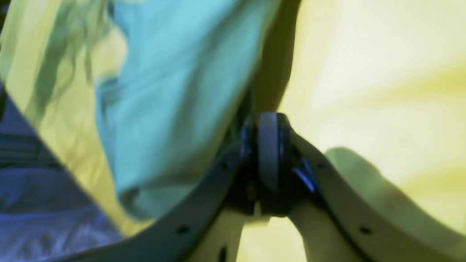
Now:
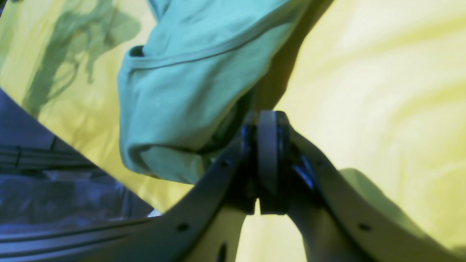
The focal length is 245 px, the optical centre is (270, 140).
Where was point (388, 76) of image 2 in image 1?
[406, 150]
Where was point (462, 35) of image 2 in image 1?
out of view
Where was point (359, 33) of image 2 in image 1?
[376, 81]
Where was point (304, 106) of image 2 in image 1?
hidden
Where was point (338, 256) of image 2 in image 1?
on the gripper
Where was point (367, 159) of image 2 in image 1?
hidden
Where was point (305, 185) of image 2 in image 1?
on the gripper
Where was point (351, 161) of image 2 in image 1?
hidden
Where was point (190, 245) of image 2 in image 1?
on the gripper
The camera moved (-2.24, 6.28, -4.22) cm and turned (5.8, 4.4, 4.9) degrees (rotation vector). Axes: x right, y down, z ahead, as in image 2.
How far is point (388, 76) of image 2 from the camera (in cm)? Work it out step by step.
Same point in image 1: (406, 150)
Lens distortion: small
Without the rotation = (406, 150) rotated by (-5.8, -4.4, -4.9) degrees = (385, 164)
Disparity in y = 164 - 76 = 88 px
Pixels from centre = 164 - 140 = 24 px
Depth = (focal length × move down - pixels from centre × move ahead) / disparity = (245 × 6.28 - 24 × (-4.22)) / 88 = (1538.6 - (-101.28)) / 88 = 1639.88 / 88 = 18.6 cm
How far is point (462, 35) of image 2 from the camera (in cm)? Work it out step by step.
Same point in image 1: out of view, so can't triangulate
Estimated depth ≈ 16.7 cm
